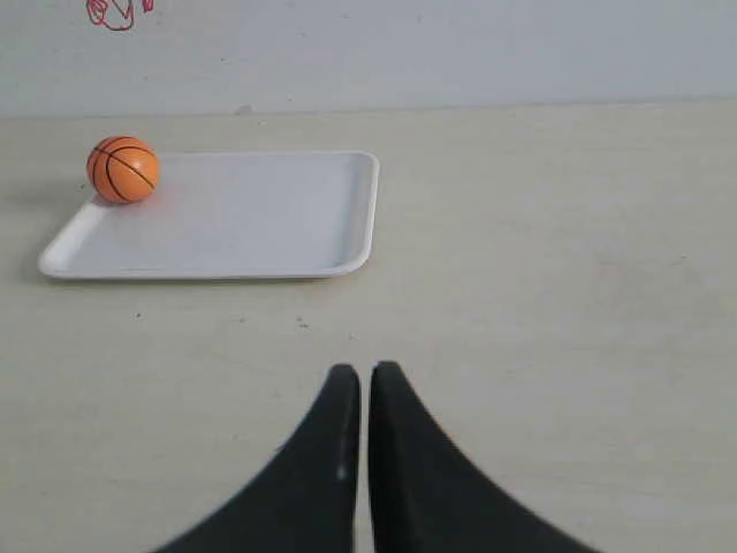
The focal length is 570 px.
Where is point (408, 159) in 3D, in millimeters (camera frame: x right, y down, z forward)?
(41, -93, 563)

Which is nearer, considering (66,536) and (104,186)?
(66,536)

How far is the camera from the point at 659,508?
0.266 meters

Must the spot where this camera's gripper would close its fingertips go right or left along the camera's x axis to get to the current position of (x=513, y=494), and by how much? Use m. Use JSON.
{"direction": "right", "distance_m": 0.071}

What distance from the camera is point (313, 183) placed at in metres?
0.530

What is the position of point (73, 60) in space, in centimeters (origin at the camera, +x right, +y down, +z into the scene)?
(-33.7, -22.2, 65.8)

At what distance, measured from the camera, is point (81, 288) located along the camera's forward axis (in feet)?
1.404

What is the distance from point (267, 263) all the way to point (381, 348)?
126 millimetres

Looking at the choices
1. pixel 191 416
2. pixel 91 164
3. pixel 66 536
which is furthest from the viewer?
pixel 91 164

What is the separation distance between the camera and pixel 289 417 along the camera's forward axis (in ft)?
1.054

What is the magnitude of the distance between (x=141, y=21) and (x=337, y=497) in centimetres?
66.8

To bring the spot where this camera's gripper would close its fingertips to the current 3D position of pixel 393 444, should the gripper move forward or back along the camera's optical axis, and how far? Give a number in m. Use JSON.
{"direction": "back", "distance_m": 0.035}

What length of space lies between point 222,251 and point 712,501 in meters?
0.352

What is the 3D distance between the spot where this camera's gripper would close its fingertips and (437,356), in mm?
237

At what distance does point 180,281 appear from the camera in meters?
0.427

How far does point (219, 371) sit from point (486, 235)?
226mm

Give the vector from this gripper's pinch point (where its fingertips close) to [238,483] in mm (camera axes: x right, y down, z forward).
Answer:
(-65, 85, 171)

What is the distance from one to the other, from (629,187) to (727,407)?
0.233m

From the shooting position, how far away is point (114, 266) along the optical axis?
444 millimetres

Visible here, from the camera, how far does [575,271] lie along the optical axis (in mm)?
406

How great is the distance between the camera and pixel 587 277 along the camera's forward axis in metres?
0.401

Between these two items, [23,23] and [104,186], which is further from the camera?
[23,23]

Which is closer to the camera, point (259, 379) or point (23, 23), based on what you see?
point (259, 379)

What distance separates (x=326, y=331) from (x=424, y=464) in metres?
0.299

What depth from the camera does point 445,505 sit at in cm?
6.9

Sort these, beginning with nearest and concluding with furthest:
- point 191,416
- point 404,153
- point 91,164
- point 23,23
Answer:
point 191,416 → point 91,164 → point 404,153 → point 23,23

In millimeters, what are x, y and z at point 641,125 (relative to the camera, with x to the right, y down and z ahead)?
(282, -132, 587)
